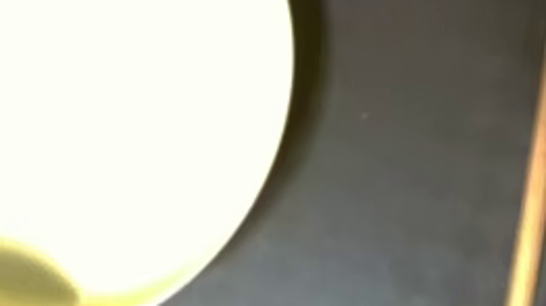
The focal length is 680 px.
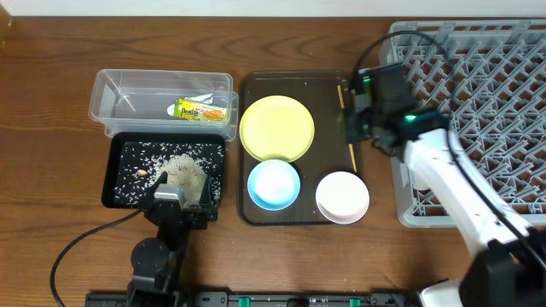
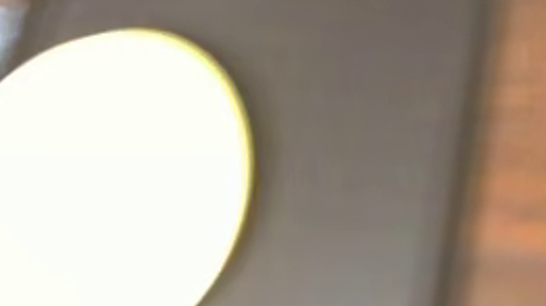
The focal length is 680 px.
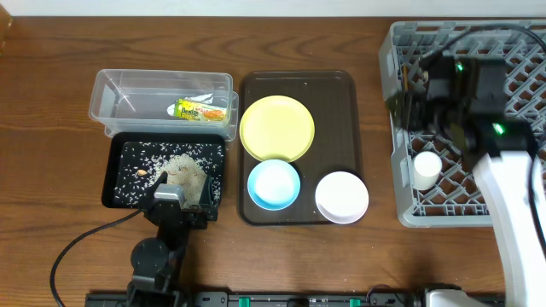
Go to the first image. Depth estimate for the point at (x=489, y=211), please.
Around 21.7 cm.

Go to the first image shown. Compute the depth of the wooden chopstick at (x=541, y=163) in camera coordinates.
21.2 cm, roughly.

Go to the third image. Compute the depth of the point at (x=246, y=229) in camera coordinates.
The depth is 36.4 cm.

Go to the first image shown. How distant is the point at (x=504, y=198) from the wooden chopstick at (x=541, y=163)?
About 1.7 cm, straight-line.

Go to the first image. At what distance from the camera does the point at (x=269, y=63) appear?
Roughly 23.1 cm.

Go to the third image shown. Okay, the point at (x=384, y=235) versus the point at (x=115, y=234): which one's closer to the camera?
It's the point at (x=384, y=235).

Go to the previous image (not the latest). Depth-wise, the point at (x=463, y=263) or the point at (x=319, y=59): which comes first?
The point at (x=463, y=263) is nearer.

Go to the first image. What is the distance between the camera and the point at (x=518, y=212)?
That's 21.4 cm.

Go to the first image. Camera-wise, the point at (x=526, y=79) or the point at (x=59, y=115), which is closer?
The point at (x=526, y=79), by the look of it.

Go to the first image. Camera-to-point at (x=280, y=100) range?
22.1 cm from the camera.

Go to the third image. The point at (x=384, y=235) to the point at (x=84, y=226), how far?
Around 17.8 cm.

